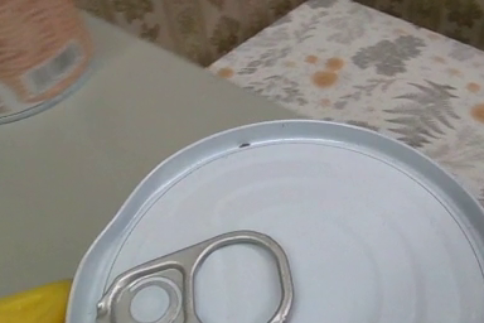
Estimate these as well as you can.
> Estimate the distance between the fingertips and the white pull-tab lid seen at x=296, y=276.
0.6 inches
